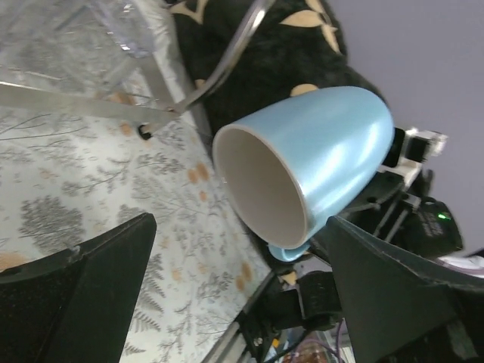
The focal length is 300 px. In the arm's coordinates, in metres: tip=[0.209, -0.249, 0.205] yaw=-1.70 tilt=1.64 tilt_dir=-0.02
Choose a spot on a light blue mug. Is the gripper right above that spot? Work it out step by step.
Light blue mug: pixel (293, 162)
Spot straight below the gripper: (16, 313)
Gap right in the image ~ -0.009 m (measured parallel to the ground, though from here the point appears right of the landing spot)
Gap up in the image ~ 0.014 m
Image right, in the arm's axes = (cos(yaw), sin(yaw)) = (cos(-1.70), sin(-1.70)) = (-0.129, -0.992)
Image up, in the arm's axes = (-sin(yaw), cos(yaw)) = (0.992, -0.129)
Move = gap right * image right + gap up * image up = -0.009 * (-0.129, -0.992) + 0.014 * (0.992, -0.129) = (0.015, 0.007) m
New position = tip + move = (0.209, -0.249) + (0.015, 0.007) = (0.224, -0.242) m
Length of the move = sqrt(0.015**2 + 0.007**2) = 0.017 m
Lined up (within 0.02 m)? 0.017 < 0.02, so yes
